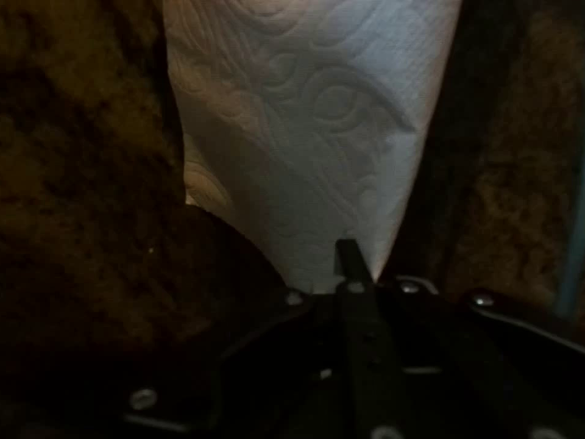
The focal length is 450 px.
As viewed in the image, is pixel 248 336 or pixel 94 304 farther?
pixel 94 304

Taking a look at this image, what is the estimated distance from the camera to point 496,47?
288 millimetres

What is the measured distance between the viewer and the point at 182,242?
288 mm

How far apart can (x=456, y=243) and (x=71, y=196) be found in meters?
0.262

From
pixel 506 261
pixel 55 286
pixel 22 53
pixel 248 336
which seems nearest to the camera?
pixel 248 336

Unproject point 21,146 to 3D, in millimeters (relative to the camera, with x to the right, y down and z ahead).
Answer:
(-157, -43, 253)

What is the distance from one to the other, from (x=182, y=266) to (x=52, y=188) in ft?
0.302

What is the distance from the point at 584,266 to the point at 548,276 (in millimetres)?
29

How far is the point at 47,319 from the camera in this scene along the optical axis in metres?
0.288

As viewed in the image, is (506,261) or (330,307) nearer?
(330,307)

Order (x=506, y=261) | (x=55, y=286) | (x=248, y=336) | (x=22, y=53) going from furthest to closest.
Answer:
(x=506, y=261)
(x=55, y=286)
(x=22, y=53)
(x=248, y=336)

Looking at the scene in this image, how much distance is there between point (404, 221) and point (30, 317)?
0.260 m

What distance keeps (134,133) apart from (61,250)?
0.089 m

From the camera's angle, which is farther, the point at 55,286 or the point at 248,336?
the point at 55,286

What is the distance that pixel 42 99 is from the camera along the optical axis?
24.7 centimetres

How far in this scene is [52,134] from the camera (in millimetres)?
254

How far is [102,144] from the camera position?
0.260 metres

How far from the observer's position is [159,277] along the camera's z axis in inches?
11.51

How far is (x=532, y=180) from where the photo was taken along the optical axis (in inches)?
12.69

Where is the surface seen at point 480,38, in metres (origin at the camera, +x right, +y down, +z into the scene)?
(0.117, -0.112, 0.284)

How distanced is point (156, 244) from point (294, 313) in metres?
0.196

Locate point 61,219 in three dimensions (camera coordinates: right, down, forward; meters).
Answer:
(-0.142, 0.000, 0.269)

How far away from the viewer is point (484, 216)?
1.069ft
